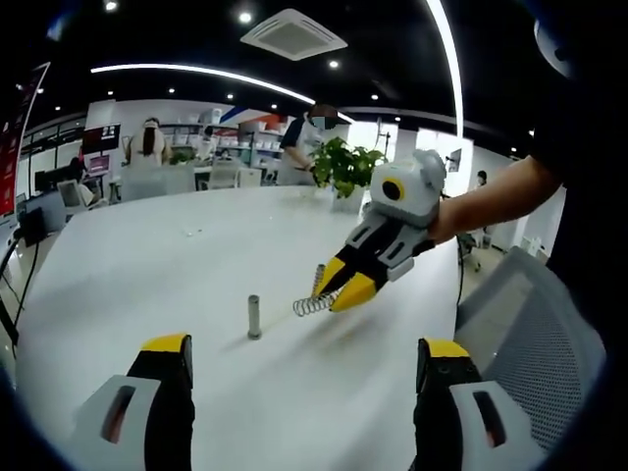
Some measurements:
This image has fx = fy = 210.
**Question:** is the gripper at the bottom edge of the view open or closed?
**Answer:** it's open, with its two fingers wide apart.

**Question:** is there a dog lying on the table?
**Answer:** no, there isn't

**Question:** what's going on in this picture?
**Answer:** in an office-like room, someone's arm reaches over a white table with a grey, black and yellow hand-held gripper holding a metal spring, with small upright pegs, a leafy plant and a few people further back.

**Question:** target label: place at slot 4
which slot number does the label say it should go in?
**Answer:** slot 4

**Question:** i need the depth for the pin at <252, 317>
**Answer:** Somewhere near 207 mm.

